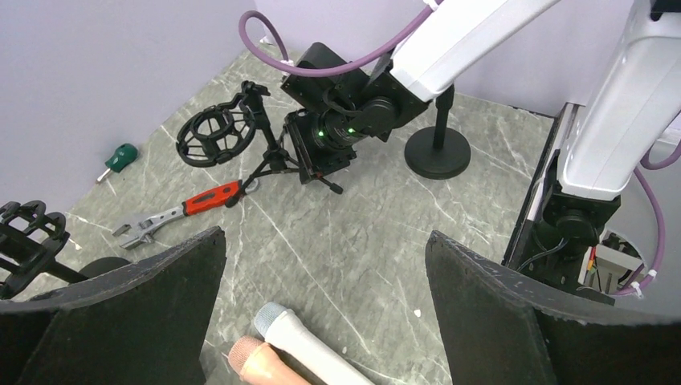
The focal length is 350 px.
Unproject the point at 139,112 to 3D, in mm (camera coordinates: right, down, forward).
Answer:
(-400, -164, 687)

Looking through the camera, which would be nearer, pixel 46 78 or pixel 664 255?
pixel 664 255

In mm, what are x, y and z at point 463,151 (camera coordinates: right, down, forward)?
(206, -71, 574)

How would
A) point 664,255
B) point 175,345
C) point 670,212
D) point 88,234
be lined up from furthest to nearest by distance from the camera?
point 88,234
point 670,212
point 664,255
point 175,345

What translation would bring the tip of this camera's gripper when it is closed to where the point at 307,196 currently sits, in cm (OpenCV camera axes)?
(-4.7, -1.4, 43.3)

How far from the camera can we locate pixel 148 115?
2.320 feet

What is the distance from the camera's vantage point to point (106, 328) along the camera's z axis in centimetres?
7.1

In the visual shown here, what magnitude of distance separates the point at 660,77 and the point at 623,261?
0.30 meters

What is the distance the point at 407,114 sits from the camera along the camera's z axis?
1.152ft

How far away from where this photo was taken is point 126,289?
79 mm

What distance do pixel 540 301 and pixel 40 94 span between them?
716 millimetres

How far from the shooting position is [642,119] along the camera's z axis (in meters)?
0.28

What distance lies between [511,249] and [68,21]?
0.76 metres

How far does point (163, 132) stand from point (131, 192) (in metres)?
0.15

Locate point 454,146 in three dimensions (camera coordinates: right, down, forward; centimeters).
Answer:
(19.4, -8.2, 58.4)

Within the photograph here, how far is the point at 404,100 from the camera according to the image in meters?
0.34

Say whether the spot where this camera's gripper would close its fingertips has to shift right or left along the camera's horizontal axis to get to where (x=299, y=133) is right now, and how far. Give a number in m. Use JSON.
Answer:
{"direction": "left", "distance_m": 0.050}

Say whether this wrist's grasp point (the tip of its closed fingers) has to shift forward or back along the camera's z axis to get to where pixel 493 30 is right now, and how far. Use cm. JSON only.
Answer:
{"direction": "forward", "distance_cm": 11.2}

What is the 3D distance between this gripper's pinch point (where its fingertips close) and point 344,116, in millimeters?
268

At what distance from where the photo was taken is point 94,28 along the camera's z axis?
567 millimetres

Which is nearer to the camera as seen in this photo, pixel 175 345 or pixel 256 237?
pixel 175 345

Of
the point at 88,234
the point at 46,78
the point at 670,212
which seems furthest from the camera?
the point at 88,234

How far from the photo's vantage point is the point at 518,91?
2.146 ft

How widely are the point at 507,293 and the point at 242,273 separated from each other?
0.48 metres

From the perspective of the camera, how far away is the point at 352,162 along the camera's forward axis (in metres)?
0.61

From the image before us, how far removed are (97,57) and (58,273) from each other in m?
0.37

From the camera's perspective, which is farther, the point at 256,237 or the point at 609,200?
the point at 256,237
